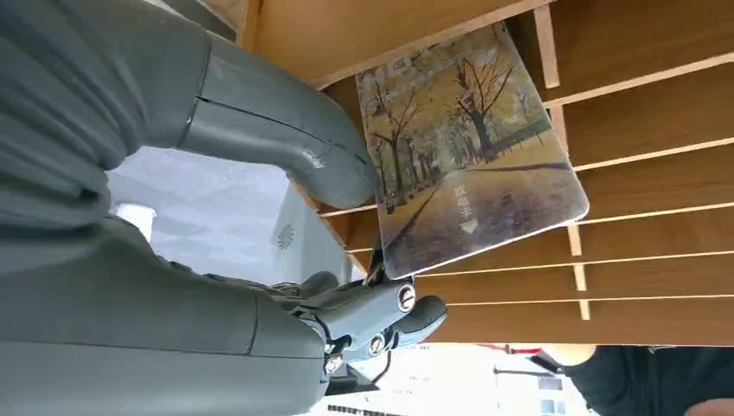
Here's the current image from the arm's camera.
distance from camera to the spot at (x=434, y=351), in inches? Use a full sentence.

The depth of the spot at (x=434, y=351) is 195.1 in.

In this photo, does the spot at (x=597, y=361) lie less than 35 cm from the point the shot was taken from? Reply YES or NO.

NO.

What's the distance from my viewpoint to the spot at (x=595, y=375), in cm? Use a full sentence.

The spot at (x=595, y=375) has a depth from the camera of 67.8 cm.

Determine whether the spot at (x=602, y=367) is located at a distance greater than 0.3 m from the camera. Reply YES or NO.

YES.

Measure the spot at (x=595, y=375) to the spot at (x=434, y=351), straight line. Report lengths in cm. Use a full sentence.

The distance from the spot at (x=595, y=375) to the spot at (x=434, y=351) is 458.1 cm.

